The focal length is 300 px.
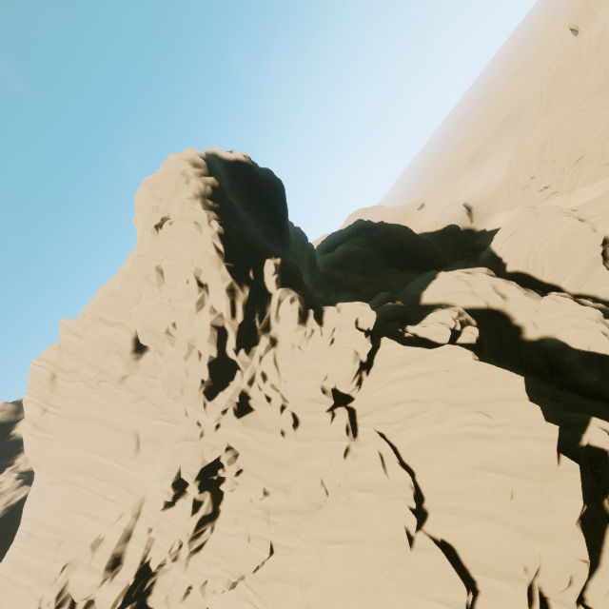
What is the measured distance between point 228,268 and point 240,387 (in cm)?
782

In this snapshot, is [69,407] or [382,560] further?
[69,407]

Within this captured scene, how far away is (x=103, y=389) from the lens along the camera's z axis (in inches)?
1001

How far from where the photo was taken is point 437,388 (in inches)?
601

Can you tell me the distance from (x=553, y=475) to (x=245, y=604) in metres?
18.0

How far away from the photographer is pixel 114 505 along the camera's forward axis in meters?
21.2

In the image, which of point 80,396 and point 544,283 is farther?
point 544,283

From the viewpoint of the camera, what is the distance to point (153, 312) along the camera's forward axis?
20000mm

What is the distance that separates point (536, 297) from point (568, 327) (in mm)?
4341

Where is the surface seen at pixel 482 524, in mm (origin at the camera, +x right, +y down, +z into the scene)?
(6972, 8608, 11898)

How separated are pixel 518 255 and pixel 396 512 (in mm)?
31147

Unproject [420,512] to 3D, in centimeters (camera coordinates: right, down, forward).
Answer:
(508, 914, 1339)

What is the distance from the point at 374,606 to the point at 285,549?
260 inches

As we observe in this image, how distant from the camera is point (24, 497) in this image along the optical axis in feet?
177

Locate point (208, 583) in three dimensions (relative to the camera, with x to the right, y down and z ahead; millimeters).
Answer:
(-6296, 18387, 20047)

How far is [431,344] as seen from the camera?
19.6 m

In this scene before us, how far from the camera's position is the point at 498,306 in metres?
23.9

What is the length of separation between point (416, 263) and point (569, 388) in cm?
2717

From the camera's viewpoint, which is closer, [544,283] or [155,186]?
[155,186]

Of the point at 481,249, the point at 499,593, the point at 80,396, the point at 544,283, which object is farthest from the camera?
the point at 481,249

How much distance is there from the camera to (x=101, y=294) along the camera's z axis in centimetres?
2953

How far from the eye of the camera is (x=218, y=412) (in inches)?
761

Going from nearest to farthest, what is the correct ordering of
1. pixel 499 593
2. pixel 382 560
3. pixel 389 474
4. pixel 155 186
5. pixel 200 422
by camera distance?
pixel 499 593 < pixel 382 560 < pixel 389 474 < pixel 200 422 < pixel 155 186
